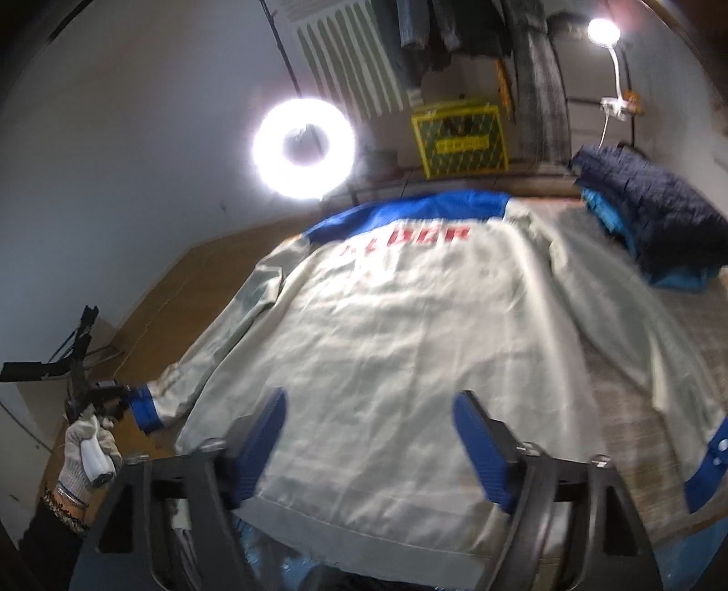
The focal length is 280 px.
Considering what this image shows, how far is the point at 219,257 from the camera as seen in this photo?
1869 millimetres

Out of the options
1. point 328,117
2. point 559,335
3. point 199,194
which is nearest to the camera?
point 559,335

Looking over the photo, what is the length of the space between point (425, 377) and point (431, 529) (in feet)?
0.529

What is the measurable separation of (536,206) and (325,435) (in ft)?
1.961

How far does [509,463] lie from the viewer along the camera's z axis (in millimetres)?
64

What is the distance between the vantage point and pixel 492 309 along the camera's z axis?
0.330 metres

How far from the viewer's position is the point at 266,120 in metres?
0.633

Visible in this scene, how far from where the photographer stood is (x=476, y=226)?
1.577 feet

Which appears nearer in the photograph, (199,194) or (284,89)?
(284,89)

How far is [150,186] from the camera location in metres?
1.802

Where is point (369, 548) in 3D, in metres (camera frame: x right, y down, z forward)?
(0.002, 0.208, 0.187)

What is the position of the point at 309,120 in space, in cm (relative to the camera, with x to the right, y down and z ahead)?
(-17.4, -59.7, 68.9)

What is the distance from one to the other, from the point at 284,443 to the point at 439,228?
44.7 cm

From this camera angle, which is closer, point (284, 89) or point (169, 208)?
point (284, 89)

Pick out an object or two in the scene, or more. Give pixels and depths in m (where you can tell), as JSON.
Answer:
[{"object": "white jacket", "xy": [387, 327], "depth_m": 0.367}, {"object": "table", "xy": [623, 390]}]

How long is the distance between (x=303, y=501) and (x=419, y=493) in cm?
11.6

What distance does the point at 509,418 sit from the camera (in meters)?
0.227

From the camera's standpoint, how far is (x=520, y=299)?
32.1cm
